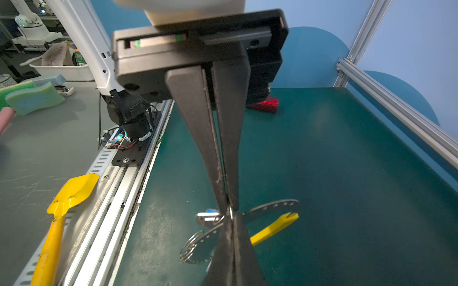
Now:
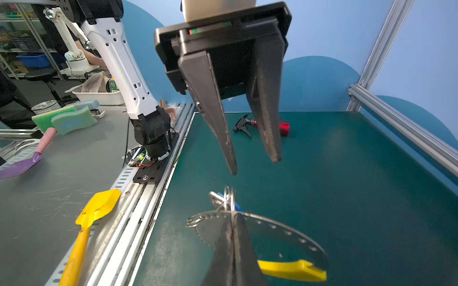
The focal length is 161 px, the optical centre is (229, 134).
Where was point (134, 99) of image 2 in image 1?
[104, 71]
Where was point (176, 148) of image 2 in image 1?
[159, 127]
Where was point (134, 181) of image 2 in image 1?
[114, 164]
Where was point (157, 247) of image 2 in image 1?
[142, 230]
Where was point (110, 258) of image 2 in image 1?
[91, 245]
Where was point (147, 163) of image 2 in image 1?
[127, 144]
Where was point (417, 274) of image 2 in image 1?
[391, 237]
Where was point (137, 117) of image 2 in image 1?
[108, 93]
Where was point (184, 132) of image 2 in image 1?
[167, 111]
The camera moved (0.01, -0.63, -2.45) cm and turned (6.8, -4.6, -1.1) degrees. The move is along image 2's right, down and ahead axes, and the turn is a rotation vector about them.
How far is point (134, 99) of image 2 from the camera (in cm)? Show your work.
In image 1: (104, 71)
Lens distortion: small, but non-square pixels can throw off triangulation
Estimated depth ≈ 38.5 cm
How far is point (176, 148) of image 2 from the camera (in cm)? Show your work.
In image 1: (159, 127)
Lens distortion: small
With the camera's turn undone = (159, 127) rotated by (-6.8, 4.6, 1.1) degrees = (174, 145)
Disparity in y = 145 - 148 = -3 px, too small to triangulate
Estimated depth ≈ 54.0 cm
